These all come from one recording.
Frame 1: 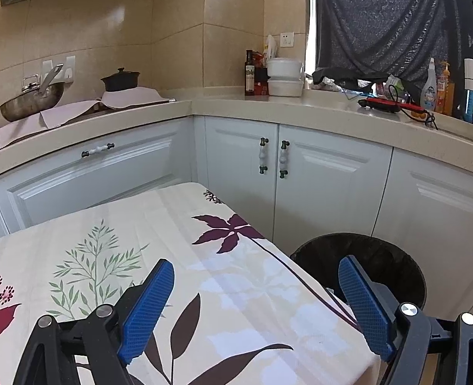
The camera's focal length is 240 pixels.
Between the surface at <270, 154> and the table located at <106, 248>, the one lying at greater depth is the surface at <270, 154>.
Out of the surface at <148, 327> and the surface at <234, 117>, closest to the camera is the surface at <148, 327>.
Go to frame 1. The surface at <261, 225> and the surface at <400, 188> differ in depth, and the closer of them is the surface at <400, 188>.
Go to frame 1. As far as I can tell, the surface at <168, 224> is 41.3 cm from the camera.
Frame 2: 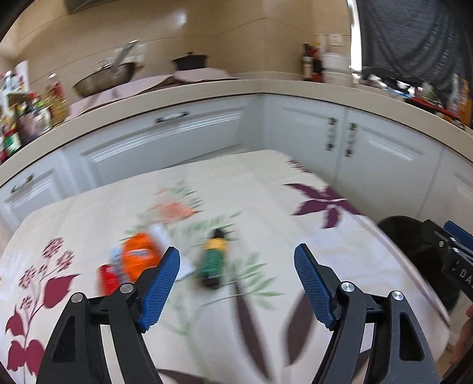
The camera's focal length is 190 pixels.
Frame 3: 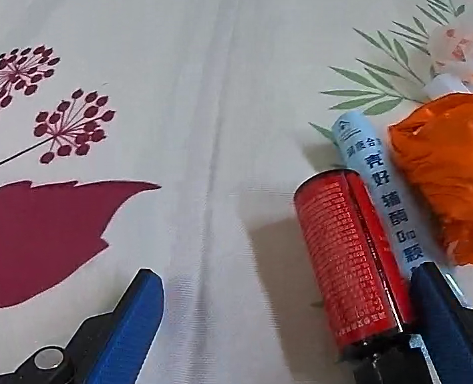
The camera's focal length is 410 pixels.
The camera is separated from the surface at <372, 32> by 20.3 cm.
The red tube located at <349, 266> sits 10.7 cm from the camera.
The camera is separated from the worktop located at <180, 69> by 18.9 cm.
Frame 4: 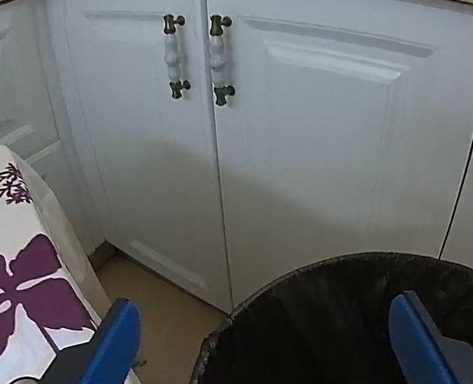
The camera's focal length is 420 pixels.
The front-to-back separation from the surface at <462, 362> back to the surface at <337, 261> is 24.2 cm.
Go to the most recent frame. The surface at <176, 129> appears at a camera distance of 63.9 cm.
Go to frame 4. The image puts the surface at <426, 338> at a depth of 8.8 cm.
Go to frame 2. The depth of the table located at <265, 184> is 32.4 cm.
